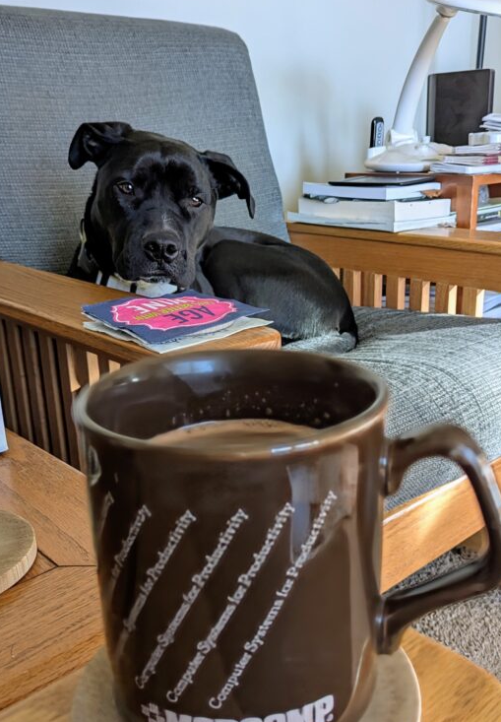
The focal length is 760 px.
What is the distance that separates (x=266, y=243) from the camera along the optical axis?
1509 mm

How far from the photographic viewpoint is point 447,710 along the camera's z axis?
33 cm

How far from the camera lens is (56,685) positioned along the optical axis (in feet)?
1.18

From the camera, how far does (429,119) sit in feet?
6.98

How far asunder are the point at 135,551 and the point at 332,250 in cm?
139

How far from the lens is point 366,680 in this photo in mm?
294

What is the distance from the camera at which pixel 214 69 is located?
1583mm

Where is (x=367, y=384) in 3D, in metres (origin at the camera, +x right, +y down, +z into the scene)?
(0.05, 0.01, 0.29)

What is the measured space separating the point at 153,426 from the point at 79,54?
1.26 metres

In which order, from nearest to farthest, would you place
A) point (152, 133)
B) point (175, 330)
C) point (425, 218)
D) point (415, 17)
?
1. point (175, 330)
2. point (152, 133)
3. point (425, 218)
4. point (415, 17)

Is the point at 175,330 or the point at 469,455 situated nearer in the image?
the point at 469,455

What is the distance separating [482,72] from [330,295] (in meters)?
0.98

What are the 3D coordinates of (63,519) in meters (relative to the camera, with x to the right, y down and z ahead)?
(-0.15, 0.13, 0.62)

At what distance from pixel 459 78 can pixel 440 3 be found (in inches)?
16.9

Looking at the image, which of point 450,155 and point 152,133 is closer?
point 152,133

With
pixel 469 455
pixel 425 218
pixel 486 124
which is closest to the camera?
pixel 469 455

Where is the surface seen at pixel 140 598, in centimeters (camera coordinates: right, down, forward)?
(-4, 8, 27)

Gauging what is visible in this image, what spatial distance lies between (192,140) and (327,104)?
2.47 ft

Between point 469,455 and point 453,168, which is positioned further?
point 453,168

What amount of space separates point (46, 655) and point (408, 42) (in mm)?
2295

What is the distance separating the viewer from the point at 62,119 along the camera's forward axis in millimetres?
1363

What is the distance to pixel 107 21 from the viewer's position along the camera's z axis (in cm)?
145

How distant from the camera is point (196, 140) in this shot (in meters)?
1.54
